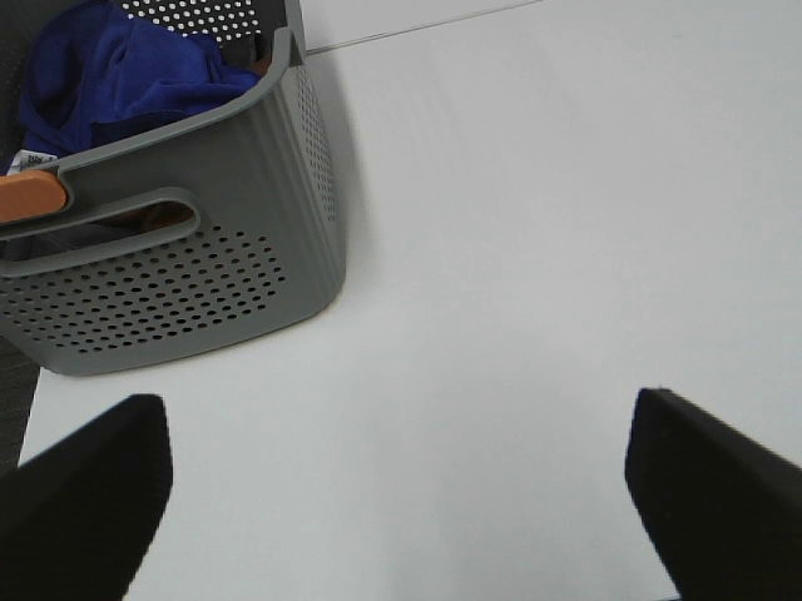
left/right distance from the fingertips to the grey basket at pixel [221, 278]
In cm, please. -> The left/right displacement of the grey basket relative to the tool tip is 10.8cm to the left.
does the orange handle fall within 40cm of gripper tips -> yes
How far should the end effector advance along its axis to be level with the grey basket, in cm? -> The remaining forward travel before the fingers are even with the grey basket is 26.2cm.
